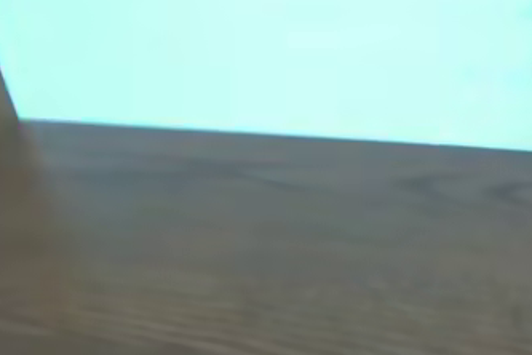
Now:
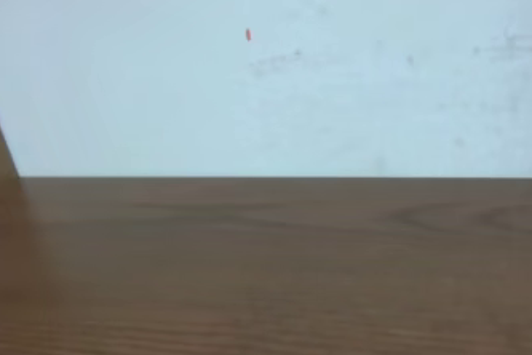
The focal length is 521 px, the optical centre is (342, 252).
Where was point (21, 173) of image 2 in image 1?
[21, 116]
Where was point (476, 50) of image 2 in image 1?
[501, 15]
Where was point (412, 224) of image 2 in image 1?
[422, 195]
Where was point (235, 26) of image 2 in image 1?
out of view
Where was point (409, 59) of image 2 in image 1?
[430, 21]
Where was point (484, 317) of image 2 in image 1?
[491, 297]
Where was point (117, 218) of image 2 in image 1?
[120, 171]
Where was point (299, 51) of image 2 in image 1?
[315, 6]
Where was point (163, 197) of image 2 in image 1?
[168, 151]
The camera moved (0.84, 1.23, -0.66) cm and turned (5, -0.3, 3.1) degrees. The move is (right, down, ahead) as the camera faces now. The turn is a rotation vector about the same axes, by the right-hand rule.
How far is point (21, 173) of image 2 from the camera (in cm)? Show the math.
Match in image 1: (21, 116)
Lens distortion: small
With the camera's turn undone = (21, 116) rotated by (-5, 0.3, -3.1) degrees = (25, 181)
Disparity in y = 181 − 173 = 8 px, too small to triangulate
Estimated depth ≈ 69.3 cm
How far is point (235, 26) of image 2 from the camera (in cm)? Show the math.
Match in image 1: out of view, so can't triangulate
Estimated depth ≈ 55.1 cm
